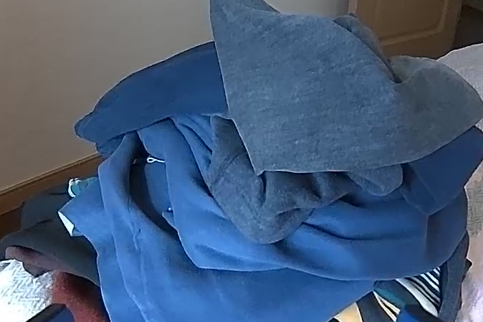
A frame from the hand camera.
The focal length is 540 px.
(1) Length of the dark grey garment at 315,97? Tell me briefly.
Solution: 202 mm, roughly.
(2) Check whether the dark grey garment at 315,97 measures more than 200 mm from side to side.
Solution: No.
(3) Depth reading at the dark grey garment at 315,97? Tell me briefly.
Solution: Estimated at 398 mm.
